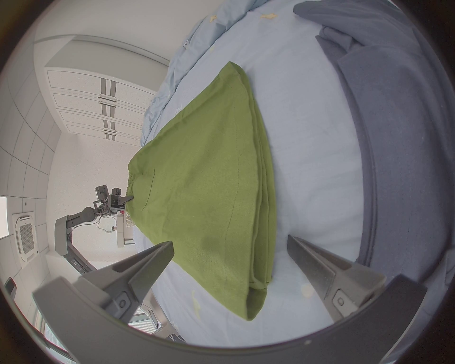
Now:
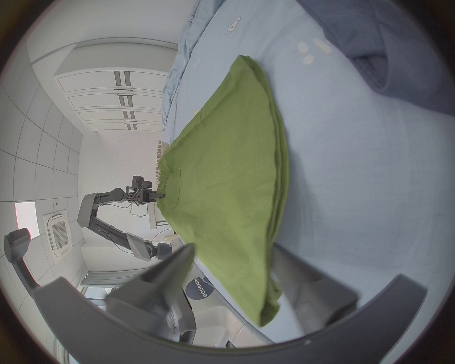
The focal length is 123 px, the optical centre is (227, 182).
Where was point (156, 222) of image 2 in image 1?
[124, 240]
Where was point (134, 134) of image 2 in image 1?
[111, 145]
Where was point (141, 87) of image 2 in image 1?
[125, 100]
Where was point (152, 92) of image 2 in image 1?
[135, 107]
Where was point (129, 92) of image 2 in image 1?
[113, 102]
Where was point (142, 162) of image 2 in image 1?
[115, 175]
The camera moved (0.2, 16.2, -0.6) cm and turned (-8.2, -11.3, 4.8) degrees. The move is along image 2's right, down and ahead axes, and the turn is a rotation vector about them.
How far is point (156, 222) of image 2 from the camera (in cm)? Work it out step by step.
Same point in image 1: (124, 240)
Lens distortion: too large to triangulate
Depth by eye ~ 311.6 cm
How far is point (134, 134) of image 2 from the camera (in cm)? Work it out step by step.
Same point in image 1: (111, 145)
Lens distortion: too large to triangulate
Depth by eye ~ 208.9 cm
